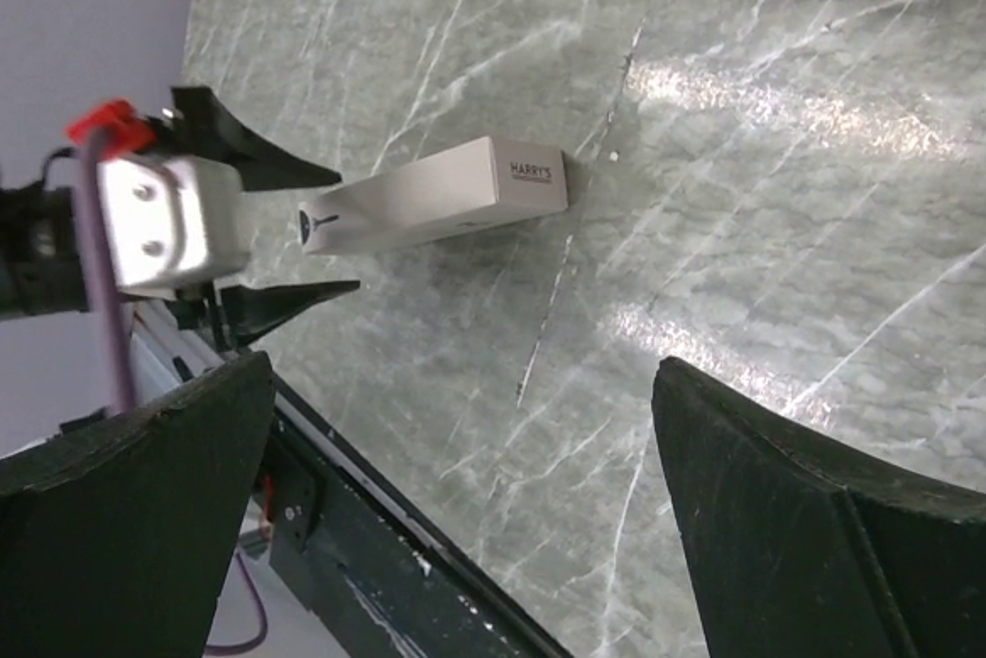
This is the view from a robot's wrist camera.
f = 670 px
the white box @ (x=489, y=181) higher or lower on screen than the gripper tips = higher
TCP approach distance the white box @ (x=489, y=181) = 6.1 inches
